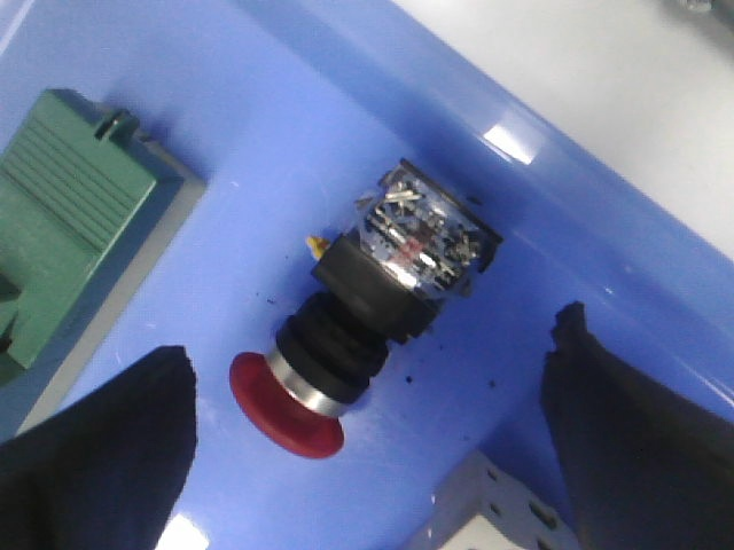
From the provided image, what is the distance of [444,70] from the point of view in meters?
0.142

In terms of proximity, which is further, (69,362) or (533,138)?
(69,362)

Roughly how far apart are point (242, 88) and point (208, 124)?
0.016 meters

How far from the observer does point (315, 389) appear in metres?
0.149

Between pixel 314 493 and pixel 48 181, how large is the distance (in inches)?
4.92

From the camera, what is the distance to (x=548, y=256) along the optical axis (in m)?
0.164

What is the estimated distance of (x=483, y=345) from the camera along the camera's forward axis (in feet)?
0.561

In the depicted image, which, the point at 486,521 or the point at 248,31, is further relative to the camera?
the point at 248,31

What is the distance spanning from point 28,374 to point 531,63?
17.4 centimetres

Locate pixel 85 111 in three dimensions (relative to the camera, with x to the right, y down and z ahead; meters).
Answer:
(-0.080, -0.039, 0.162)

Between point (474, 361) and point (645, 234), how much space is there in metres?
0.062

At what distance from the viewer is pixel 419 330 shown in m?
0.149

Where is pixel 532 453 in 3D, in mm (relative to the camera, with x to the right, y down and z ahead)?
(49, 61, 169)

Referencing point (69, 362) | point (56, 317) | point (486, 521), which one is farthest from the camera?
point (69, 362)

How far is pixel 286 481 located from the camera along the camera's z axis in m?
0.186

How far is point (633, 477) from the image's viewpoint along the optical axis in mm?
80

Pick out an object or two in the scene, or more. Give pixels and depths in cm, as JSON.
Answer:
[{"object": "green block", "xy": [75, 211], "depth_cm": 16.0}, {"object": "white block", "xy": [487, 509], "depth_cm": 14.1}, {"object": "blue tray", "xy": [288, 103], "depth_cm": 17.7}, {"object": "button", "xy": [367, 315], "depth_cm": 14.7}]

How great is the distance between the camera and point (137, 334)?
19.2cm
